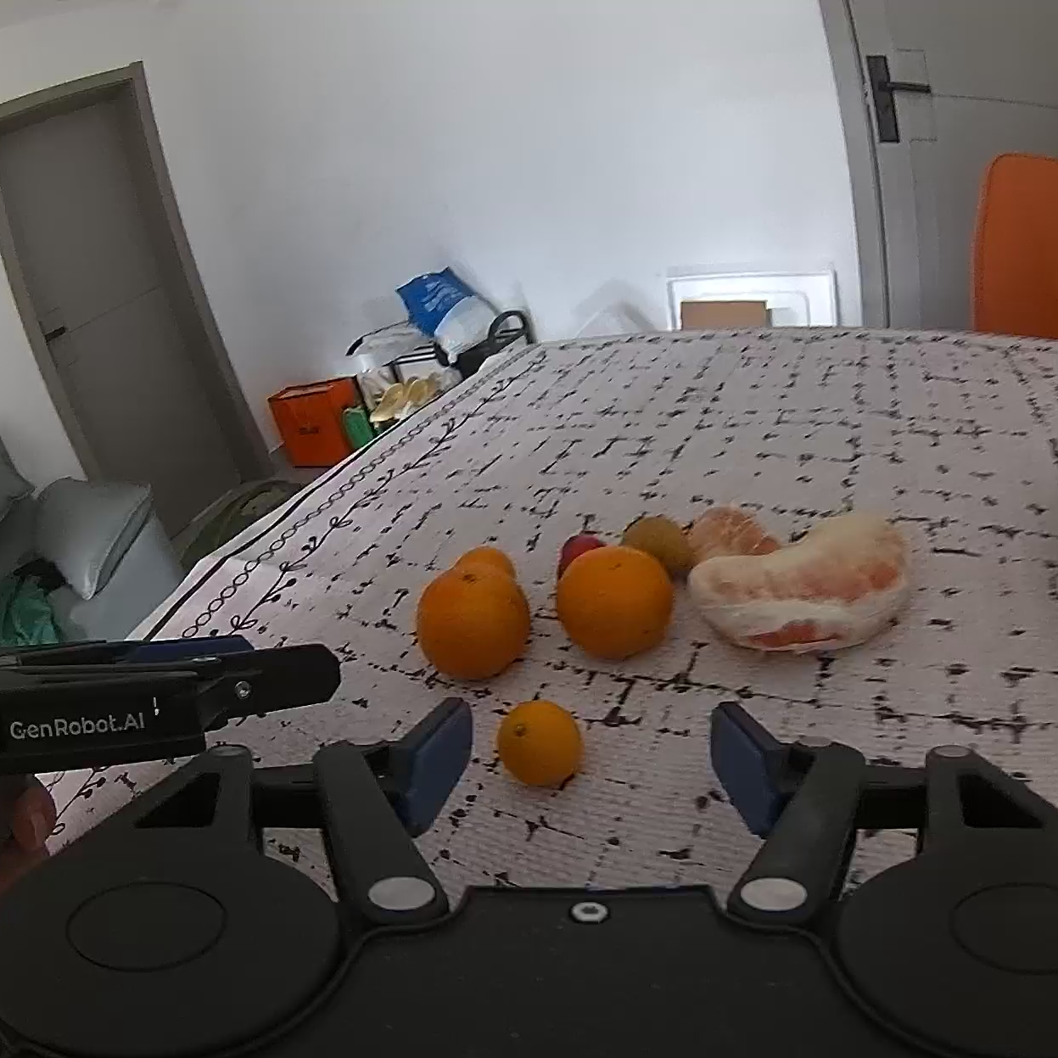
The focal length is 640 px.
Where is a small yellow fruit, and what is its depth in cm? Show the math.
Position in the image: (540, 748)
Opposite edges: (540, 700), (540, 786)
Size in the image = 786 - 700 = 86 px
Physical size ~ 2.5 cm
Distance from the camera = focal length * physical size / size in the image = 640 * 2.5 / 86 = 18.6 cm
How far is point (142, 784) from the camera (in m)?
0.197
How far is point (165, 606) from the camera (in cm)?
31.4
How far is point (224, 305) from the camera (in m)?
2.143
